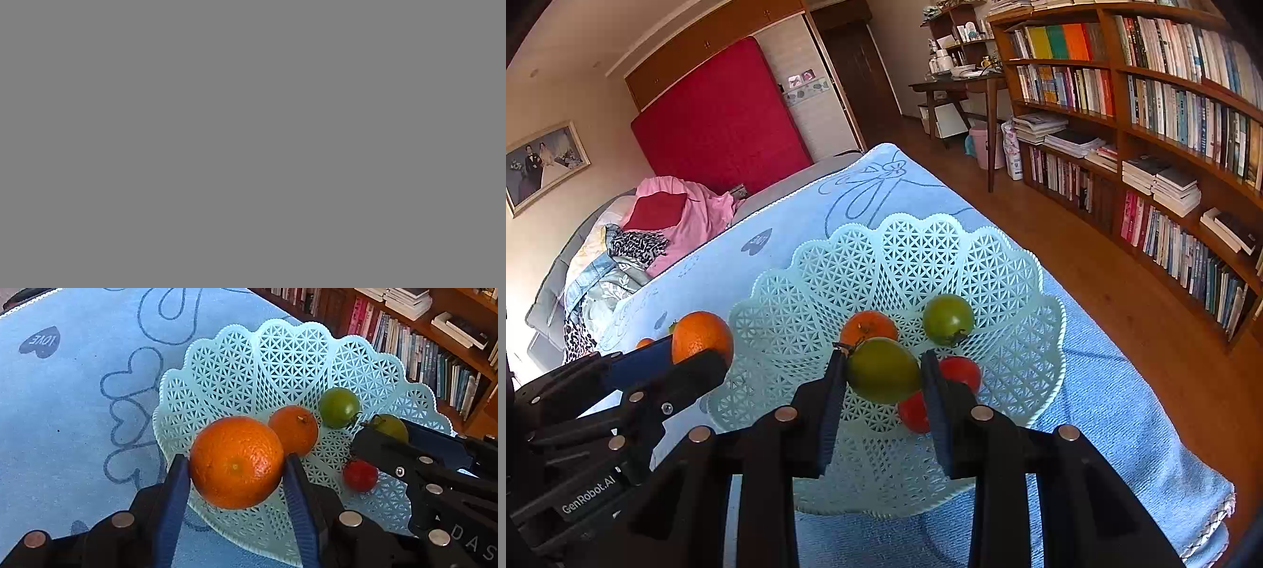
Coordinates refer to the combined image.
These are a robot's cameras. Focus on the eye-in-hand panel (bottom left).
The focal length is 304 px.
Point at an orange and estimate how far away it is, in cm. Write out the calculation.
Pixel: (237, 462)
Opposite edges: (189, 463), (284, 463)
Size in pixels = 284 - 189 = 95 px
True size ≈ 3.7 cm
Depth = focal length × true size / size in pixels = 304 × 3.7 / 95 = 11.8 cm
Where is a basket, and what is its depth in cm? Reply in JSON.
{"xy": [289, 360], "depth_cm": 28.1}
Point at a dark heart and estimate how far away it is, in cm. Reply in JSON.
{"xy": [41, 341], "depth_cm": 34.2}
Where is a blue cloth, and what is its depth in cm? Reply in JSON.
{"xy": [52, 404], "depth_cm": 26.9}
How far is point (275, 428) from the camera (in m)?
0.213
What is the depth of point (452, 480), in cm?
9.4
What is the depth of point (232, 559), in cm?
17.9
